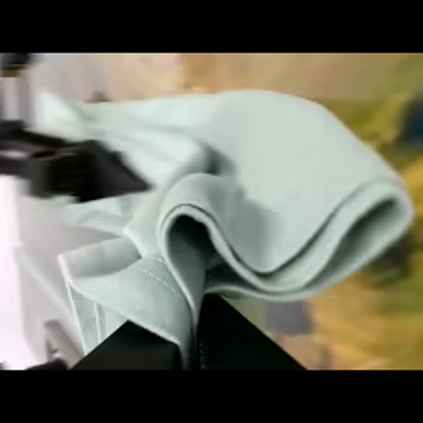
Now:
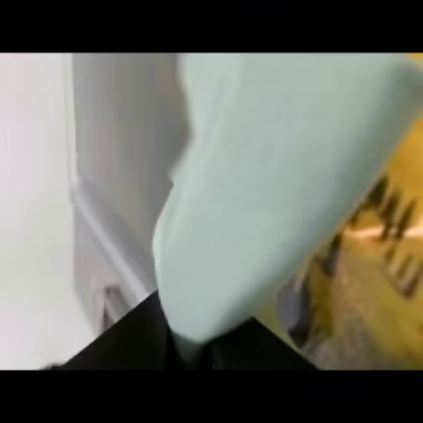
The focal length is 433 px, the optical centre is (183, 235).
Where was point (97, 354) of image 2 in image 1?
on the gripper
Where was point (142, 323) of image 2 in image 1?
on the gripper
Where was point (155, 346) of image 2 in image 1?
on the gripper
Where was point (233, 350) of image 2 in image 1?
on the gripper
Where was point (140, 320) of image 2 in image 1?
on the gripper
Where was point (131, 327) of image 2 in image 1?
on the gripper
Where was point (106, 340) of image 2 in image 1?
on the gripper
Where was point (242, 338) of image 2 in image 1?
on the gripper
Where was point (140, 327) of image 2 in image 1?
on the gripper
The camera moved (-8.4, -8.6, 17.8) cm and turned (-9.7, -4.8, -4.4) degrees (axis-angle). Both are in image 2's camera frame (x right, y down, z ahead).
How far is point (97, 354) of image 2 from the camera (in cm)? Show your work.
Same point in image 1: it moves with the camera, so can't triangulate
Depth ≈ 13.0 cm
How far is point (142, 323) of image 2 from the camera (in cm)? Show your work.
Same point in image 1: it moves with the camera, so can't triangulate
Depth ≈ 14.9 cm
